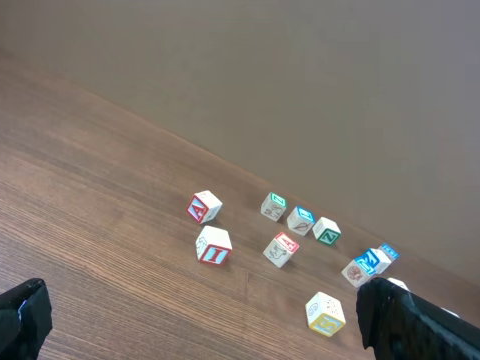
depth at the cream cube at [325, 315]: 346 millimetres
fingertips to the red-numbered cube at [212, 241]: 262 millimetres
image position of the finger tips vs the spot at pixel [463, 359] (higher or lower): higher
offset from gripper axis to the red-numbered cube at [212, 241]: 3 millimetres to the right, 144 millimetres down
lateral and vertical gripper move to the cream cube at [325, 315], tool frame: 124 millimetres to the right, 209 millimetres down
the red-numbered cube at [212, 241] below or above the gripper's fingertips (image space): above
